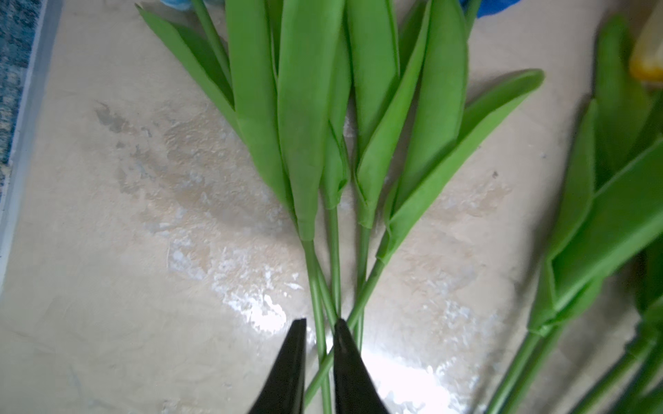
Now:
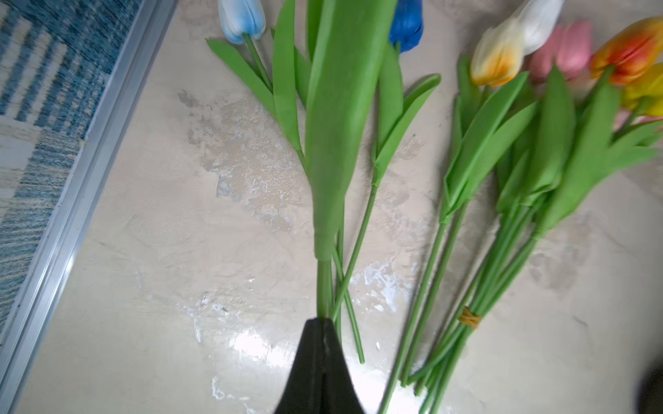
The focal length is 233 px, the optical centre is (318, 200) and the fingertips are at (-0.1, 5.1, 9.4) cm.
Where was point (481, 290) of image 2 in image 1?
out of view
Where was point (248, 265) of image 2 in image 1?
[222, 369]
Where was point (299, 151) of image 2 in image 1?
[291, 211]
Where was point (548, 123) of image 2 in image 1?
out of view
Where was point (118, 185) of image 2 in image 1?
[27, 255]
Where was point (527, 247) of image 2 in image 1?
out of view
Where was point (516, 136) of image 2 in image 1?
out of view
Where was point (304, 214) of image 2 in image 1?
[302, 301]
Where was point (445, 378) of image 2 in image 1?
out of view
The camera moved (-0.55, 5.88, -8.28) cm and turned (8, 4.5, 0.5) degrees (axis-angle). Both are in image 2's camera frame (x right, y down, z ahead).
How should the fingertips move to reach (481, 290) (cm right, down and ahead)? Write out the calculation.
Same point in image 1: out of view, so can't triangulate
Depth by eye: about 18.3 cm
Right of the camera: about 12.9 cm
Down from the camera: about 6.7 cm
Offset = (right, down, depth) - fingertips = (12.9, 6.7, 18.3) - (-0.1, 5.1, 9.4) = (13.0, 1.6, 8.9) cm
Is that point where the fingertips would close? no
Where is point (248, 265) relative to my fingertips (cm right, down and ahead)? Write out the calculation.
Same point in image 1: (222, 369)
Lens distortion: small
Corrected for the turn = (222, 369) rotated by (-8, -4.5, -0.5) degrees = (188, 434)
Shift in y = 434 - 265 = 169 px
Pixels from centre = 434 - 200 = 234 px
Depth = (focal length * move down - pixels from centre * move ahead) / shift = (233 * 5.88 - 234 * (-8.28)) / 169 = (1370.04 - (-1937.52)) / 169 = 3307.56 / 169 = 19.6 cm
Right of the camera: about -5.9 cm
Down from the camera: about 5.1 cm
Offset = (right, down, depth) - fingertips = (-5.9, 5.1, 19.6) - (-0.1, 5.1, 9.4) = (-5.8, 0.0, 10.2) cm
Is that point where the fingertips would close? no
